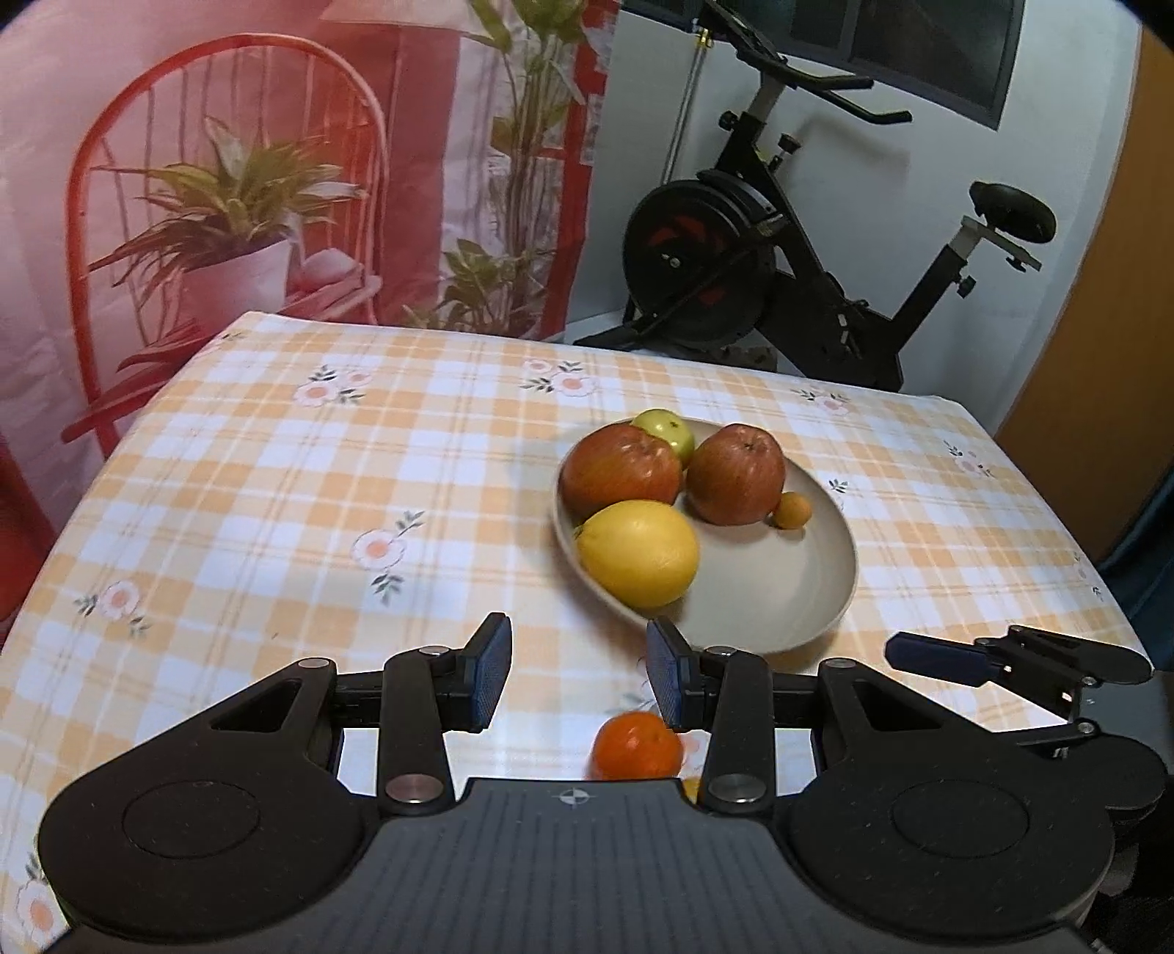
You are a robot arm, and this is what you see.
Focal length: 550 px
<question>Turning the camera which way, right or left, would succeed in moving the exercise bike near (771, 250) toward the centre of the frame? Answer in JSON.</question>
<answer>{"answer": "right"}</answer>
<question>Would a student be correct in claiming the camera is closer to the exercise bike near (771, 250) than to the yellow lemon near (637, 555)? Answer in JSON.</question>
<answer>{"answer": "no"}</answer>
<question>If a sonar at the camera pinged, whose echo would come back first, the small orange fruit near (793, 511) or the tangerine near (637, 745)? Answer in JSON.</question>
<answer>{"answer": "the tangerine"}</answer>
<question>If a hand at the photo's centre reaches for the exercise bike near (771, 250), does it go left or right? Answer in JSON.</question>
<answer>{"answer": "right"}</answer>
